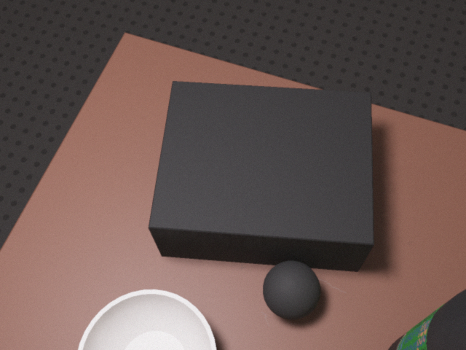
Give the depth of the box at (266, 176) relative to the camera. Use cm.
40.9
I'd like the distance from the camera to pixel (303, 195). Use cm.
40.2
So how far away from us is pixel (169, 321) in this picture, in cm?
42.2
Between the ball at (291, 290) and pixel (303, 195), how far is it, in cm?
6.8
How far apart, point to point, are the box at (266, 176) and pixel (309, 285), in cm?
8.4
In three-dimensional space, how far apart are pixel (167, 202) and pixel (322, 219), in cm?
11.0
Using depth, how far is pixel (416, 30) from pixel (169, 321), in cm?
109.4
